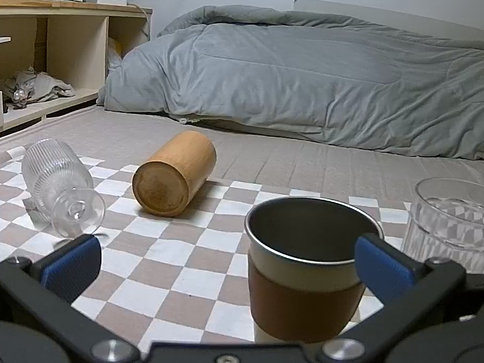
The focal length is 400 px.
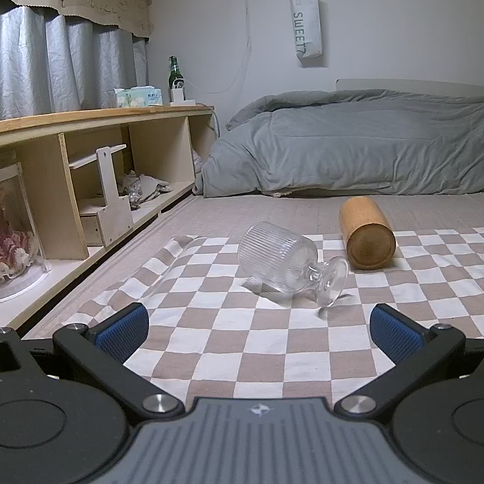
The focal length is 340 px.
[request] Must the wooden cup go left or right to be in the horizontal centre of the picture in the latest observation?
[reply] left
